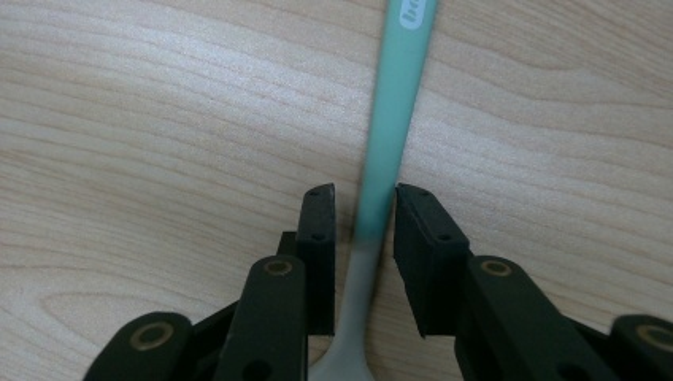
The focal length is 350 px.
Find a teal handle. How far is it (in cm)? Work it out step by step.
Pixel: (386, 123)
Edge pixels: (371, 115), (409, 122)
Apparent size = √((409 − 371)² + (122 − 115)²) = 39 px
True size ≈ 1.2 cm
Distance = focal length × true size / apparent size = 350 × 1.2 / 39 = 10.8 cm
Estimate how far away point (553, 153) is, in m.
0.113
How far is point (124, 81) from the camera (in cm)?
11.1
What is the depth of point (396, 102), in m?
0.106
